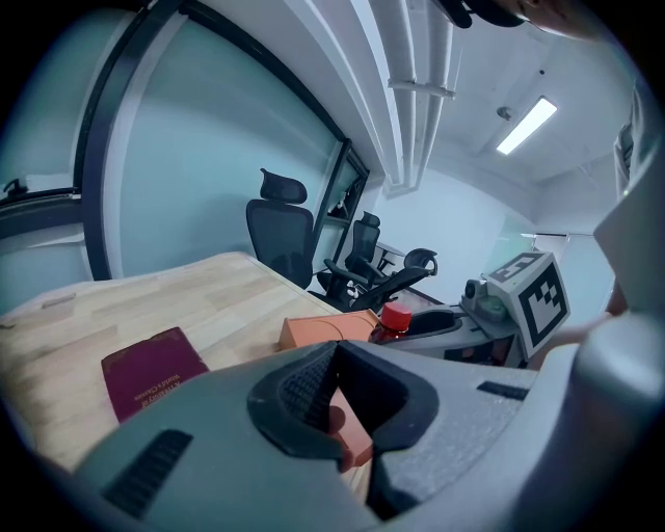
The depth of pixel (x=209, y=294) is 359 millimeters.
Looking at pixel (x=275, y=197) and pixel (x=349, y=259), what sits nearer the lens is pixel (x=275, y=197).
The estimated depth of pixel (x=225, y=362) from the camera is 231 millimeters.
